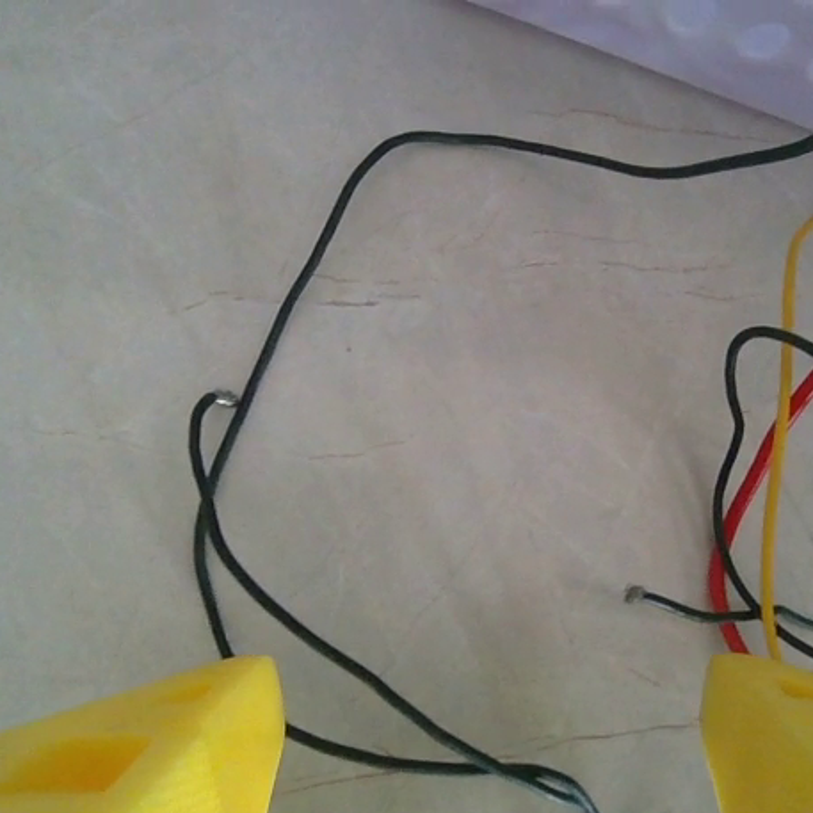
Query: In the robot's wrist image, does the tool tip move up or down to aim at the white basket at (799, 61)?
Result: Up.
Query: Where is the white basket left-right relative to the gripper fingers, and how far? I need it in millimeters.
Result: 58 mm to the right.
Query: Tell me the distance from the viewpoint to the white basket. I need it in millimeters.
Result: 130 mm.
